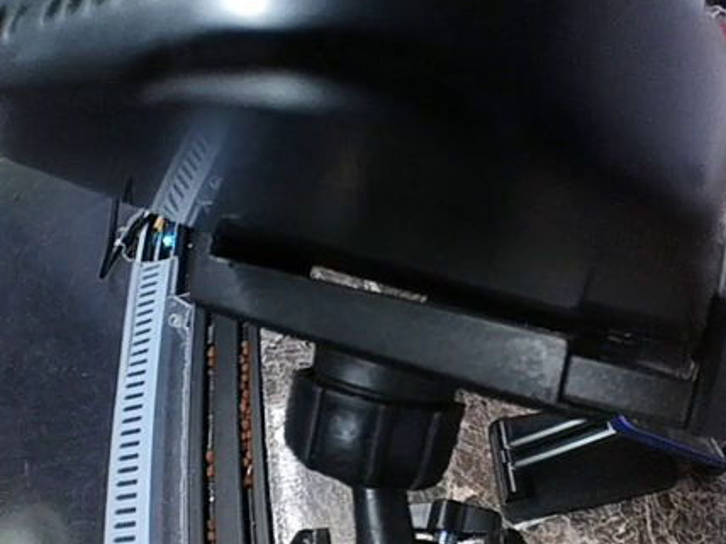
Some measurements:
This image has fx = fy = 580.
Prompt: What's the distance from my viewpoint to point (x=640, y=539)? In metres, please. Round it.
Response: 0.30 metres.

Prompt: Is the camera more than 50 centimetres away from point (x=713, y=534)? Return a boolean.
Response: False

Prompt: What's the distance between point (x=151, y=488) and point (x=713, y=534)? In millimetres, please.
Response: 376 millimetres.

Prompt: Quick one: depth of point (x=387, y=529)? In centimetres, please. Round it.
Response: 8 centimetres.

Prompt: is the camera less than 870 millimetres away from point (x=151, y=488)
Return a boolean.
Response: True

